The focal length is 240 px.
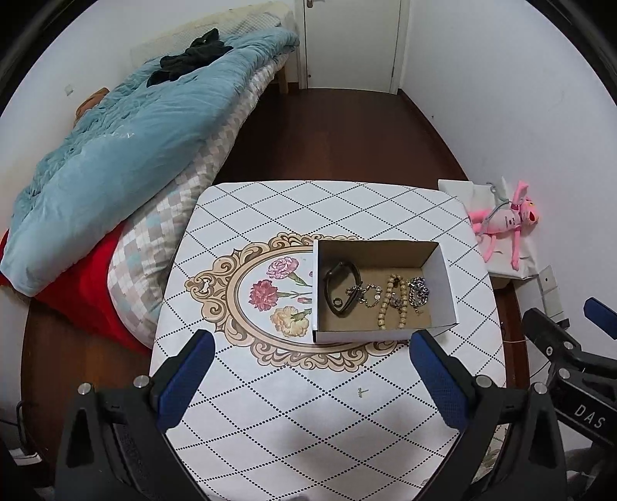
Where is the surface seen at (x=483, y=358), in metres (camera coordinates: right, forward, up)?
(0.267, 0.272, -0.150)

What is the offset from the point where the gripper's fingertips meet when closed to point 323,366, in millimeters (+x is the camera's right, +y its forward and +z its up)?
(17, 156, -101)

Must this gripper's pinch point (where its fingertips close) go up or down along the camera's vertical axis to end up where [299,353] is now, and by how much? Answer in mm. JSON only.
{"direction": "down", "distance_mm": 86}

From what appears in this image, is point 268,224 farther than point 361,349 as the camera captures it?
Yes

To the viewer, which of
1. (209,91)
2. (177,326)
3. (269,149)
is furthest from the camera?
(269,149)

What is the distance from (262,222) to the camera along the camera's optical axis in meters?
0.404

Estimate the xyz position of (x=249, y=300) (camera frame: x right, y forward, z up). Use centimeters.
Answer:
(-8.9, 33.4, -5.6)

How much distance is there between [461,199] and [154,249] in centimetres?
97.7

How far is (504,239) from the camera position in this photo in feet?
2.189

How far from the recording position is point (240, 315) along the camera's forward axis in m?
0.322

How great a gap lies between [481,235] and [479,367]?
0.620 metres

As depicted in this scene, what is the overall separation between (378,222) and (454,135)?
1178mm

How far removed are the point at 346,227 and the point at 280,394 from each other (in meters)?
0.280

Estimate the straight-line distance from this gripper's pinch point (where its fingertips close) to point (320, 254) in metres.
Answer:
0.196

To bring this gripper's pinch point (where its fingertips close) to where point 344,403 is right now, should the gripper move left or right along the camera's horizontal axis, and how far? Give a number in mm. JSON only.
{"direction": "right", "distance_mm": 44}

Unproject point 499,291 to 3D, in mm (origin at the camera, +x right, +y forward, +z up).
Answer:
(800, 760, -124)

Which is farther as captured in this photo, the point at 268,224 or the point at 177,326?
the point at 268,224

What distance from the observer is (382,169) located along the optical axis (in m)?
1.137

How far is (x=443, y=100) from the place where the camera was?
1061 millimetres

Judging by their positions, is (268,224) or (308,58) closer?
(268,224)

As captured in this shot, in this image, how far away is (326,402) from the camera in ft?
0.859

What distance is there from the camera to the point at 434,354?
83 millimetres

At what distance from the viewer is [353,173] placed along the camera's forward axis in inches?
43.99

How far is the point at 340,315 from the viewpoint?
31.9 centimetres

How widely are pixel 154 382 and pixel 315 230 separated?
0.349 meters

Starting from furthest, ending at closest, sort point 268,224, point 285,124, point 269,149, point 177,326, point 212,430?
point 285,124, point 269,149, point 268,224, point 177,326, point 212,430

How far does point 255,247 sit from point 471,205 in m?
0.827
